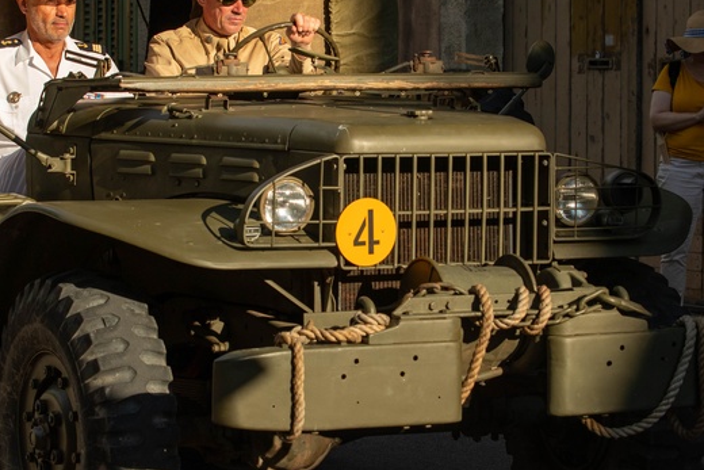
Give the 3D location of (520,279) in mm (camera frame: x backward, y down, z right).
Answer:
(-5630, 127, 478)

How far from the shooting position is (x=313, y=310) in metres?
5.51

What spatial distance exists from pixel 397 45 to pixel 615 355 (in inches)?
134

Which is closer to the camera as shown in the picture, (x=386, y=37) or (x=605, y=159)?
(x=386, y=37)

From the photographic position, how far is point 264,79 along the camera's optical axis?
6265mm

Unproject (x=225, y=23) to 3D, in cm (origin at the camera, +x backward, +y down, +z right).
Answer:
(-737, -79, -48)

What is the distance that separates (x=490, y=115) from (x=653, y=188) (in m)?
0.60

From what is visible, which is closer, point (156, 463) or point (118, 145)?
point (156, 463)

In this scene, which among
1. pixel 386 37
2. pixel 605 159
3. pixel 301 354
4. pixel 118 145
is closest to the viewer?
pixel 301 354

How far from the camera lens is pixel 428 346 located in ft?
17.1

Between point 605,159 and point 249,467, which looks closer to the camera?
point 249,467

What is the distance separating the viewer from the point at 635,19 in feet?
42.7

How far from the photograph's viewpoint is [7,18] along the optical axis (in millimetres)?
7556

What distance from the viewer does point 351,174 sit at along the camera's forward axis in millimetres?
5509

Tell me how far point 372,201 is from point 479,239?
0.46 meters

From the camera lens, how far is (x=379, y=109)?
6.12 meters

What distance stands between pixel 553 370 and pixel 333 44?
104 inches

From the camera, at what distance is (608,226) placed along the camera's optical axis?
598 centimetres

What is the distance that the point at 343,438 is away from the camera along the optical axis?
18.4 ft

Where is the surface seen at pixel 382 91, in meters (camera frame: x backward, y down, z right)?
(-6.50, -0.47, 0.10)

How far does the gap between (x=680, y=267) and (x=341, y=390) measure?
19.8 ft

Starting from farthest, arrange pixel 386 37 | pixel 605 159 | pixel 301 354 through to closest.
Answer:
1. pixel 605 159
2. pixel 386 37
3. pixel 301 354

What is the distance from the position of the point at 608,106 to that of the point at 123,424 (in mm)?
8435
